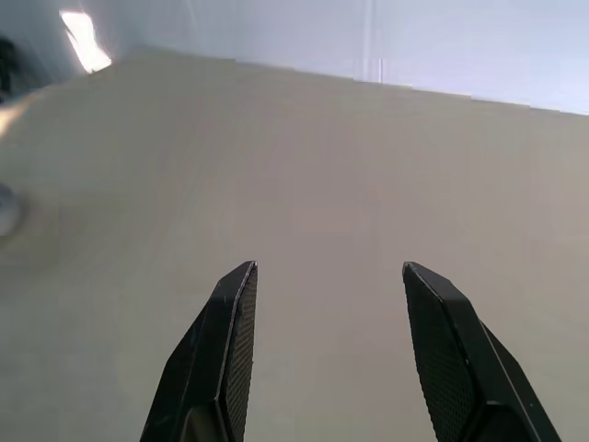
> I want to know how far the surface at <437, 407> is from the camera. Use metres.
0.077 m
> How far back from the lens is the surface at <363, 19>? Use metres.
0.530 m
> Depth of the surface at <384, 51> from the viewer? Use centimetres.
54.6 cm
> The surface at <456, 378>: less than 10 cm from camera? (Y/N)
Y
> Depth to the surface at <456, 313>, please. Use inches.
3.0 in
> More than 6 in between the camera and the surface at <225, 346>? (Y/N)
N
